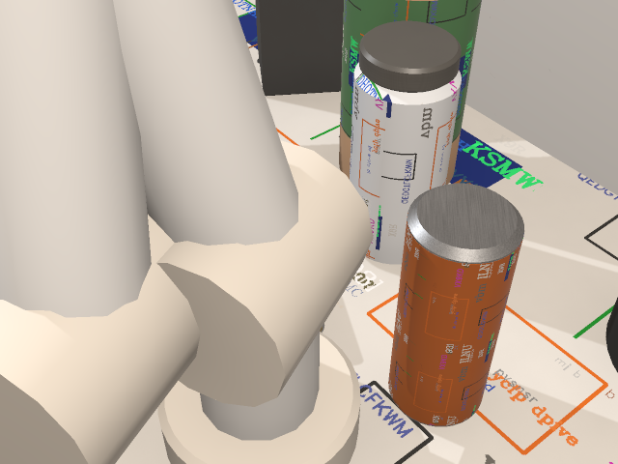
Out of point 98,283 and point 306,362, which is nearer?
point 98,283

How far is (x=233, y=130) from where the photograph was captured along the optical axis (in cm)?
28.1

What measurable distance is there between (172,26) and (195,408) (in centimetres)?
21.1

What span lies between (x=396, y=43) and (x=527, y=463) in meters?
0.24

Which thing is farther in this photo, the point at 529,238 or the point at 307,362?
the point at 529,238

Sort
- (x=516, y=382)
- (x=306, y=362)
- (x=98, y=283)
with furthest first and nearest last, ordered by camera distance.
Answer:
(x=516, y=382) → (x=306, y=362) → (x=98, y=283)

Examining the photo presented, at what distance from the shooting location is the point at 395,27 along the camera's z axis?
45.0 centimetres

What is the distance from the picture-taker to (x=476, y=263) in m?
0.34

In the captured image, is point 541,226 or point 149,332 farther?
point 541,226

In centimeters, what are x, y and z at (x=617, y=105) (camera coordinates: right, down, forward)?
(32.1, -13.1, 81.7)

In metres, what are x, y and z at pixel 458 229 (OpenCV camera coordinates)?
(0.066, -0.001, 0.348)

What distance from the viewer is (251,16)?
771 mm

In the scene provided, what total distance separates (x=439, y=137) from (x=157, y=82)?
22.6 cm

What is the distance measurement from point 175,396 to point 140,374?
4.86 inches

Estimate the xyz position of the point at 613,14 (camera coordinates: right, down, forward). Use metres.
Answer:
(0.300, -0.215, 0.774)

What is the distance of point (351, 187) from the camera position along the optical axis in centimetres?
34.5

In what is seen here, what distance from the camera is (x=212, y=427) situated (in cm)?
38.9

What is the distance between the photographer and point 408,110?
0.43 metres

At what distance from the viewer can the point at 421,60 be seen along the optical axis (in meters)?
0.42

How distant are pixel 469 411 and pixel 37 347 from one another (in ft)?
0.81

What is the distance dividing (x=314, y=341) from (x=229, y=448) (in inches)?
2.79

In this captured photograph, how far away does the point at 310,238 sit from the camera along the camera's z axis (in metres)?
0.32

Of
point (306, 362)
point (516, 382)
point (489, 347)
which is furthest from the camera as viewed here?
point (516, 382)
